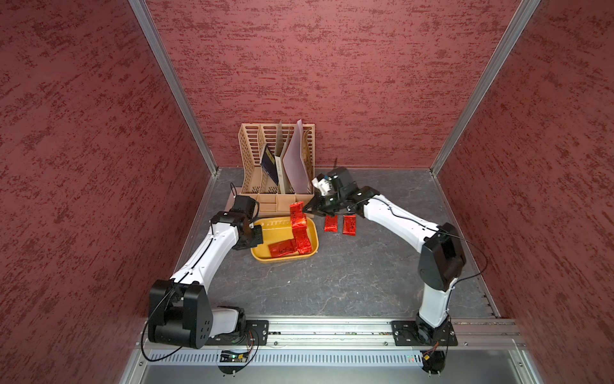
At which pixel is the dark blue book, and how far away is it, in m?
(268, 162), 1.016 m
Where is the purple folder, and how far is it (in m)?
(294, 162), 0.967 m
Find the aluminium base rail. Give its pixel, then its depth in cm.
(329, 352), 74.4 cm
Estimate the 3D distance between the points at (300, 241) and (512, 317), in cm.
77.5
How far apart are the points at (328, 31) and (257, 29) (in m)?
0.236
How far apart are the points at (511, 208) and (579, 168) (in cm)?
23.6
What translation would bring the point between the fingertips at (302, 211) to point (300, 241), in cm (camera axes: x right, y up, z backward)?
-1.3, -12.3, -6.7
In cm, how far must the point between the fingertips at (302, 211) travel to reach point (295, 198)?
18.1
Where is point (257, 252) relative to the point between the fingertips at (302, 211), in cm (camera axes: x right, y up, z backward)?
-17.0, -15.7, -3.6
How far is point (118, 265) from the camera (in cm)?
66.4
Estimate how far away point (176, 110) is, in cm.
94.7
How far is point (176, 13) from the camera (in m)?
0.741
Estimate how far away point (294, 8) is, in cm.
72.3
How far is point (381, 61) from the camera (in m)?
0.848
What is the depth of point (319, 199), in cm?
75.3
